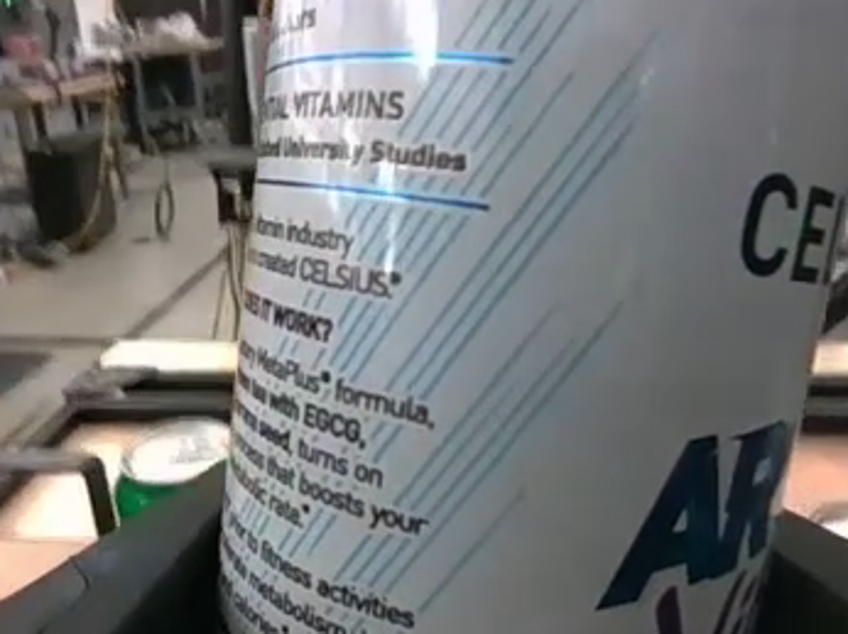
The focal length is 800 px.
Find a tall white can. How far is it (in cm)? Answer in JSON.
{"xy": [545, 329], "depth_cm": 6.1}
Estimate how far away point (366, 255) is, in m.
0.064
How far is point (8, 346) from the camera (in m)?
3.009
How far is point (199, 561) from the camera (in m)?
0.080
